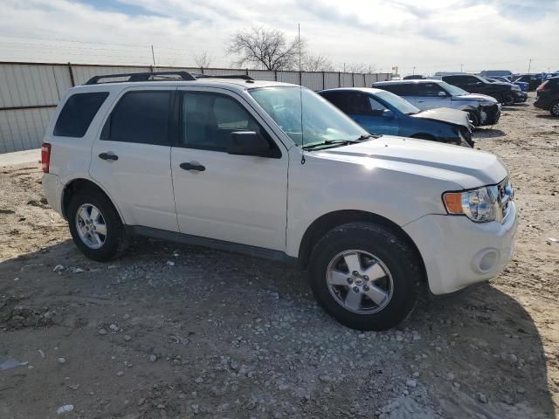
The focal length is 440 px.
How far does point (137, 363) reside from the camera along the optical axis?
3051 mm

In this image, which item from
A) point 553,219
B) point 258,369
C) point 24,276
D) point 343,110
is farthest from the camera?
point 343,110

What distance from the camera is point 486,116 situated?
14.8 metres

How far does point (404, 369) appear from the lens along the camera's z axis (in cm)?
293

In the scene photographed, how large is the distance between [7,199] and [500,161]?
23.5 ft

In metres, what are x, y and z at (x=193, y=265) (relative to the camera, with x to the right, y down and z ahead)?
(-0.92, 0.60, 4.64)

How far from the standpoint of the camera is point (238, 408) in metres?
2.61

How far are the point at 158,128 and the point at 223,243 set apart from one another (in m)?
1.27

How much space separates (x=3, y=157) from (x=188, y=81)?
30.6 feet

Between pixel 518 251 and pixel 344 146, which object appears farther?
pixel 518 251

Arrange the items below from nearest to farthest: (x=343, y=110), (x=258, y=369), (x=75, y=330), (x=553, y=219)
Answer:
(x=258, y=369) < (x=75, y=330) < (x=553, y=219) < (x=343, y=110)

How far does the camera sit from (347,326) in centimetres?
337

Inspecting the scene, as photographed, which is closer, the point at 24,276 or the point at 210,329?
the point at 210,329

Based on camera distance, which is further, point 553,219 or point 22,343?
point 553,219

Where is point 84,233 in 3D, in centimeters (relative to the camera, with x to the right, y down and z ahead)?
(-216, 27, 482)

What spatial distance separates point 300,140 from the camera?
11.8ft

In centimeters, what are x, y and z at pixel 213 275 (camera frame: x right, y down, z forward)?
(-67, 67, 440)

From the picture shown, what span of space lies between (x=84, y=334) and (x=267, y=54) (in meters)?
46.8

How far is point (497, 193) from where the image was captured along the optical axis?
3158 millimetres

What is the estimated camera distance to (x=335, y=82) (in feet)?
94.6

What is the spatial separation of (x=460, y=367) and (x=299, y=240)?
57.2 inches

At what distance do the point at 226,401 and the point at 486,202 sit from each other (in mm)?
2178

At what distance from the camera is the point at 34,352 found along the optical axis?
3.22m
